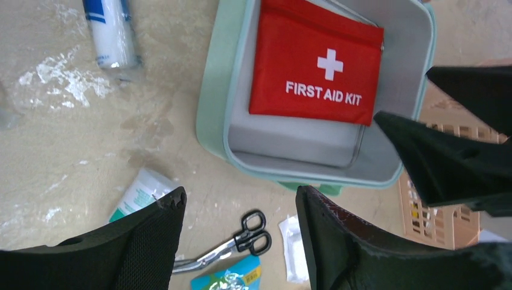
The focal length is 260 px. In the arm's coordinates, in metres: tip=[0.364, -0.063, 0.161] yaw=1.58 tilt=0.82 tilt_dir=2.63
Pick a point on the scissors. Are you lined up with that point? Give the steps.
Scissors: at (242, 241)
Spot straight below the gripper: (186, 153)
Gap right in the picture ≈ 0.065 m
Gap up in the picture ≈ -0.118 m
Picture right, in the arm's axes = (cos(yaw), sin(yaw)) = (cos(1.58), sin(1.58)) = (-0.009, 1.000)
Picture up, in the arm's axes = (-sin(yaw), cos(yaw)) = (-1.000, -0.009)
Move = gap right * picture right + gap up * picture up = 0.065 * (-0.009, 1.000) + (-0.118) * (-1.000, -0.009) = (0.117, 0.066) m
Goal = tip + move = (0.364, -0.063) + (0.117, 0.066) = (0.481, 0.003) m
Distance to move = sqrt(0.117^2 + 0.066^2) = 0.134 m
Lined up (within 0.02 m)? 0.134 >= 0.02, so no
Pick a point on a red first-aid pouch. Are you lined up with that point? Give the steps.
Red first-aid pouch: at (319, 48)
Spot straight below the gripper: (186, 153)
Gap right in the picture ≈ 0.152 m
Gap up in the picture ≈ 0.119 m
Picture right, in the arm's axes = (cos(yaw), sin(yaw)) = (cos(1.58), sin(1.58)) = (-0.009, 1.000)
Picture up, in the arm's axes = (-sin(yaw), cos(yaw)) = (-1.000, -0.009)
Move = gap right * picture right + gap up * picture up = 0.152 * (-0.009, 1.000) + 0.119 * (-1.000, -0.009) = (-0.120, 0.151) m
Goal = tip + move = (0.364, -0.063) + (-0.120, 0.151) = (0.244, 0.088) m
Distance to move = sqrt((-0.120)^2 + 0.151^2) = 0.193 m
Lined up (within 0.02 m)? 0.193 >= 0.02, so no
